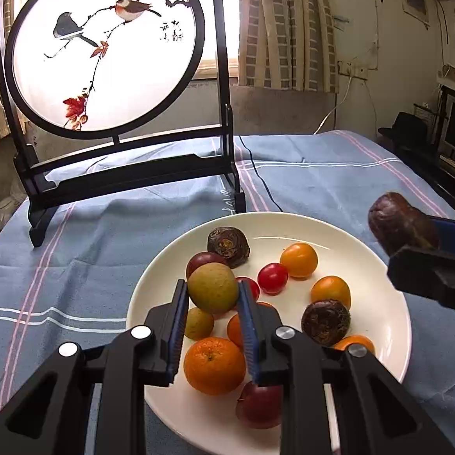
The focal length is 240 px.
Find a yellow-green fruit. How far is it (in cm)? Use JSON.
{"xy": [212, 288], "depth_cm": 10.8}
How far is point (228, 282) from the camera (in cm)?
11.0
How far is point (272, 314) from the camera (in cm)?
9.2
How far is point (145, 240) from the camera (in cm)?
31.6
